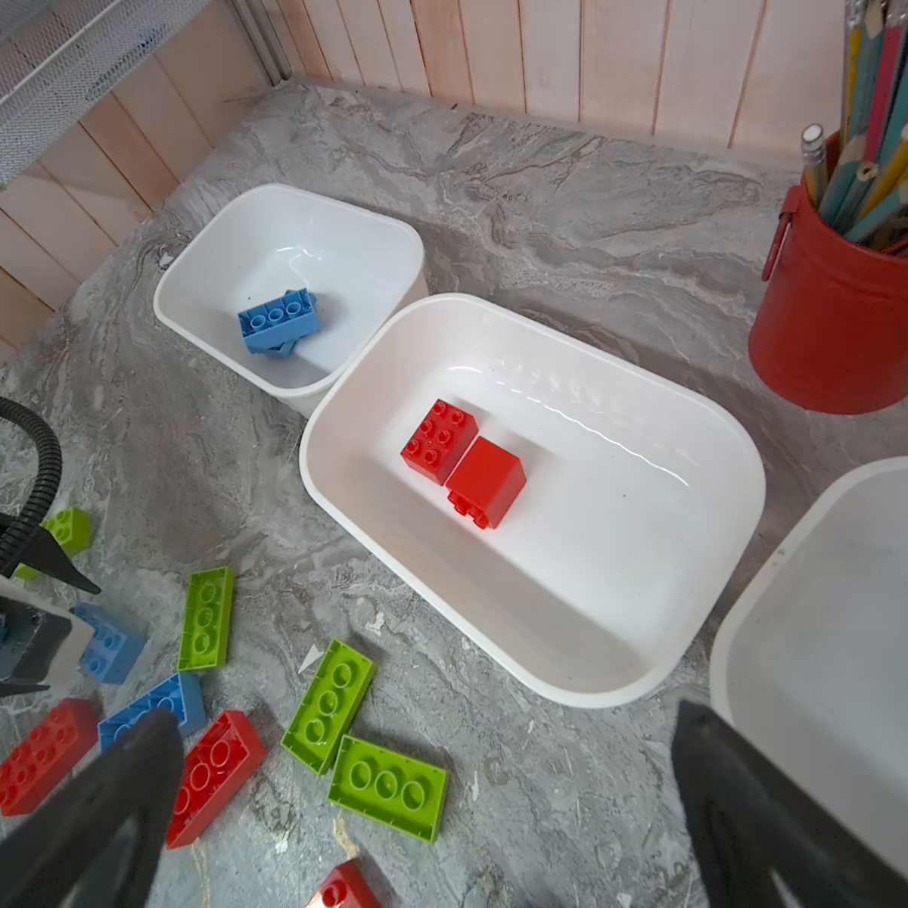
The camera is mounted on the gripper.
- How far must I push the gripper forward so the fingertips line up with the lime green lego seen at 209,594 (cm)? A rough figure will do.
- 22 cm.
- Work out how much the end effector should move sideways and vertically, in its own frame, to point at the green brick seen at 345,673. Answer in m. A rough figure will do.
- Move the gripper 0.06 m left and 0.17 m down.
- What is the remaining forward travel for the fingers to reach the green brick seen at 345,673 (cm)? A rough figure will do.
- The green brick seen at 345,673: 16 cm.
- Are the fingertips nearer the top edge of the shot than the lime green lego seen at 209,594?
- No.
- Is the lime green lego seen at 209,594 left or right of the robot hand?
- left
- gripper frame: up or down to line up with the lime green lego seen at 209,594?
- Go down.
